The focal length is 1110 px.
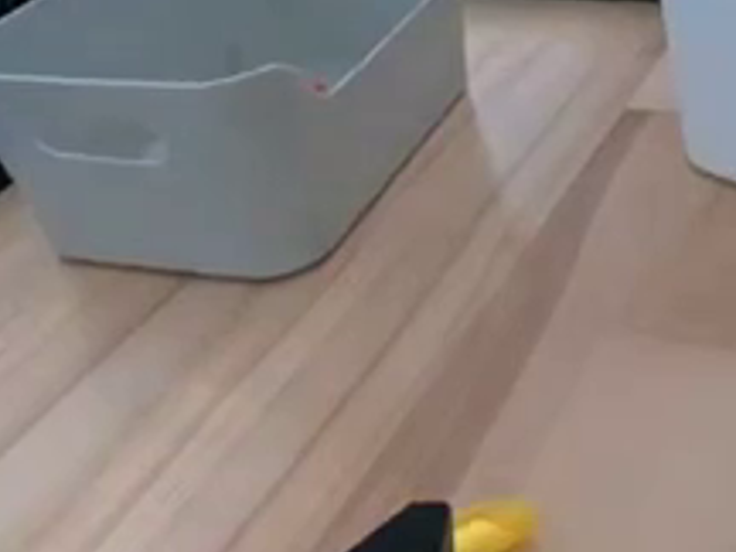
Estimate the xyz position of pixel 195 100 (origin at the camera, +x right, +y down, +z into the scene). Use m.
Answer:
(-0.054, -0.056, 0.374)

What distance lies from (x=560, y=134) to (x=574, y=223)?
7.4 centimetres

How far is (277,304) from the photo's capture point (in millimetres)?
405

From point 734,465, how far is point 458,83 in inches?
10.50

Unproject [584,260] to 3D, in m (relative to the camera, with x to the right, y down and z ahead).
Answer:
(0.078, -0.006, 0.390)

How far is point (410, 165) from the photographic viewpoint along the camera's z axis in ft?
1.551

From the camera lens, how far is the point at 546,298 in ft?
1.228

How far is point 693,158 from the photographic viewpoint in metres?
0.422

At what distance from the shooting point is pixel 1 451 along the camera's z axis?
36.6 centimetres

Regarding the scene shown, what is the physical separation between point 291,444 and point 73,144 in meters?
0.145

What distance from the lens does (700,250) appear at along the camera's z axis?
38.0 cm

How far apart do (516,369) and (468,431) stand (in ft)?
0.099

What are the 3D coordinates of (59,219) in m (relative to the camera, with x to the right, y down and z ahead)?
(-0.114, -0.020, 0.443)

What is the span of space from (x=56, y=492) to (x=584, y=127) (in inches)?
10.20

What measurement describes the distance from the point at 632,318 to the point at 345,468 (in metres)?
0.107

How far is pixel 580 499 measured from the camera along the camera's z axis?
0.295 metres

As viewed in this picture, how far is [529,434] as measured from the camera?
1.050 feet

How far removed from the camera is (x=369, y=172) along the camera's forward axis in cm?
43.9
